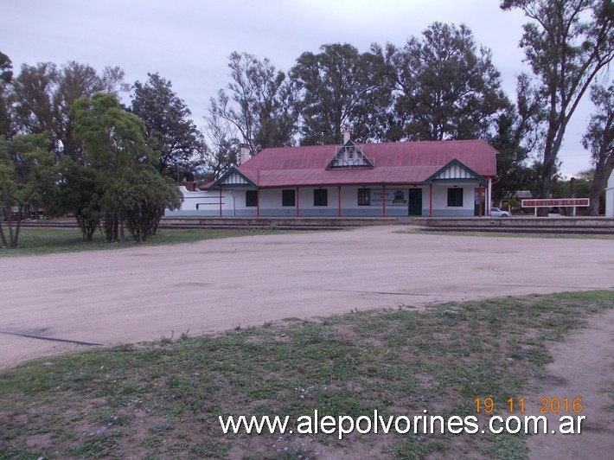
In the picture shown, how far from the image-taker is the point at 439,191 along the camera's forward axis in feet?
115

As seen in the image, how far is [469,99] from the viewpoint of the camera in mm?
51156

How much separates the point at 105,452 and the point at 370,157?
37233 mm

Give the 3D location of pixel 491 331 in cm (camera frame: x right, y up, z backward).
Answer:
(231, -127, -593)

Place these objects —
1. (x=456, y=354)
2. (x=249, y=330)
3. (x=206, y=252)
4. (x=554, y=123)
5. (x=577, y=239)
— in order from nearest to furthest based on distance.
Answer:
1. (x=456, y=354)
2. (x=249, y=330)
3. (x=206, y=252)
4. (x=577, y=239)
5. (x=554, y=123)

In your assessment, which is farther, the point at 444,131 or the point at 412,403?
the point at 444,131

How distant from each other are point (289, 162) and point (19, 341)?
119 feet

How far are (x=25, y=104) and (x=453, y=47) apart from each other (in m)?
45.8

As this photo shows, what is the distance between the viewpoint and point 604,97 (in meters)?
44.0

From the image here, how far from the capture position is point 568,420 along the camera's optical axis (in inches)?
150

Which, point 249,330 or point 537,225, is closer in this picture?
point 249,330

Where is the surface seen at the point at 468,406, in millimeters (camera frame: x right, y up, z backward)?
(1346, -1476, -3953)

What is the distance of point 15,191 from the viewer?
2142cm

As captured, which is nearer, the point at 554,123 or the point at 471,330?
the point at 471,330

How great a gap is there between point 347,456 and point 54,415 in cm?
238

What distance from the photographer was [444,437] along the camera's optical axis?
11.6 ft

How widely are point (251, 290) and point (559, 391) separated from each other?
20.1 ft

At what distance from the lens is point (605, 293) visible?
324 inches

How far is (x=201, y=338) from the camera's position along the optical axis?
5.82 meters

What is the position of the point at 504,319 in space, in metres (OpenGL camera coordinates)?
(2.71, -1.23, -6.50)

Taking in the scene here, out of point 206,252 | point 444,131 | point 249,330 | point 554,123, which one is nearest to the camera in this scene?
point 249,330

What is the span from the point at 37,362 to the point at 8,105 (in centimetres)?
5286

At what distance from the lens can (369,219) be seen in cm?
3111
